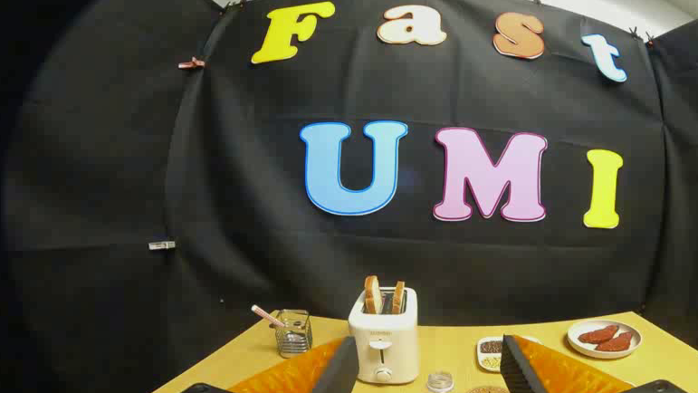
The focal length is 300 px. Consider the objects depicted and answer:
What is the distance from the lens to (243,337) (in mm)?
647

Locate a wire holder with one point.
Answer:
(292, 332)

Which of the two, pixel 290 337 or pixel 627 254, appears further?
pixel 627 254

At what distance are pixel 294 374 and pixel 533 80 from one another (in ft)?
3.59

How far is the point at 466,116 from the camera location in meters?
0.83

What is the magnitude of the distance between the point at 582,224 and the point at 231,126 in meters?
1.23

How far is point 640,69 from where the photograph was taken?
0.71m

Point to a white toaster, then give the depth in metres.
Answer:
[385,337], 0.434 metres

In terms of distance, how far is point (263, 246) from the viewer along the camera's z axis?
2.881 feet

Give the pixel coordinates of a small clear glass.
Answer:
(439, 380)

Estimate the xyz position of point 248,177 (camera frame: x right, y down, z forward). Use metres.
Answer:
(-0.321, -0.073, 0.899)

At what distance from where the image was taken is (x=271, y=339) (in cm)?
65.0

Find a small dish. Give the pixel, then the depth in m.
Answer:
(490, 351), 0.508 m

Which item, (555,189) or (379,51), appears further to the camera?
(379,51)

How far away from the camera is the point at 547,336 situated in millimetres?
545

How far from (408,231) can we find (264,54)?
89.0 cm

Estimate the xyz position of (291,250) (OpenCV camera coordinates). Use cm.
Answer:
(-17.8, 17.6, 86.1)

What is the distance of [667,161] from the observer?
66.9 cm

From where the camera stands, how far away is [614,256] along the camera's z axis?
706mm

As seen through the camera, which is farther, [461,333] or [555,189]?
[555,189]

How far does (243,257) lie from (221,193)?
24.2 centimetres
